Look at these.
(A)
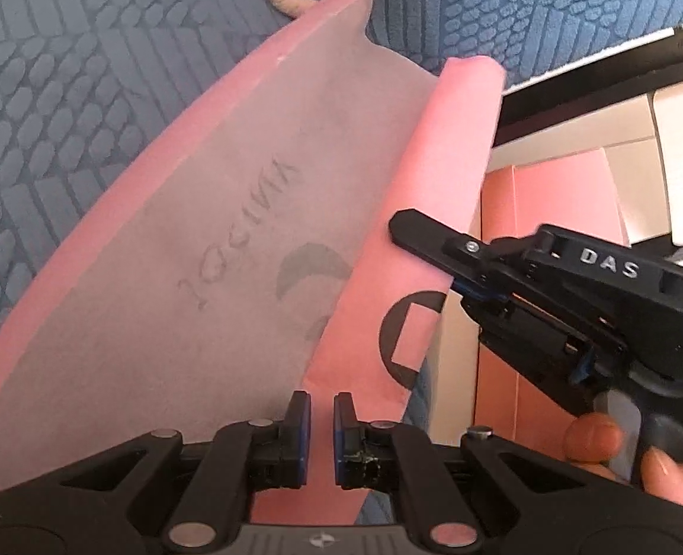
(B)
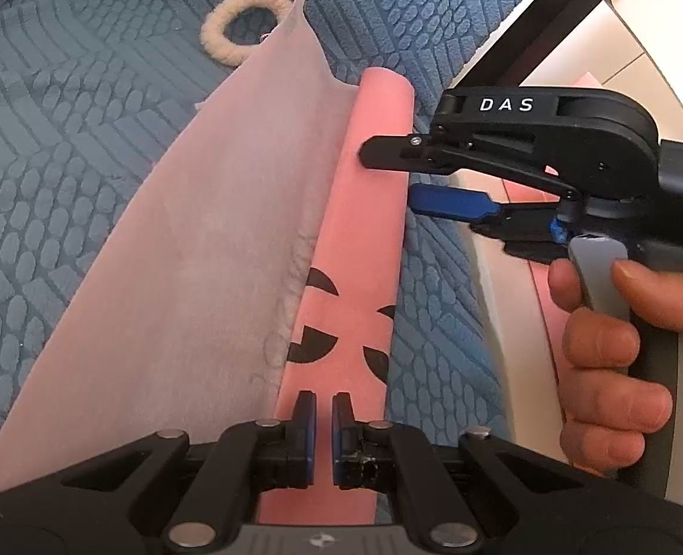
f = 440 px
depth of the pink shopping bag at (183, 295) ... 6.0 inches.
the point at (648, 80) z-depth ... 23.1 inches.
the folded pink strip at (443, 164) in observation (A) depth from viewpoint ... 8.2 inches.
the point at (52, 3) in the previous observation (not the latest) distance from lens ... 4.9 inches.
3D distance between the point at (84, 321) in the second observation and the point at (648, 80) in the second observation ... 33.8 inches.
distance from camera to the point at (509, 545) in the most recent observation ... 2.1 inches.
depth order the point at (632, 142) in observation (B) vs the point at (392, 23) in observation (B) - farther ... The point at (392, 23) in observation (B).
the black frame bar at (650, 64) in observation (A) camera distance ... 10.4 inches.
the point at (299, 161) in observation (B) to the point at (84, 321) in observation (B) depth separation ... 3.9 inches.
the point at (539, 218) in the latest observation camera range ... 7.8 inches.
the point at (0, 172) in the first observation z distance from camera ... 4.3 inches.
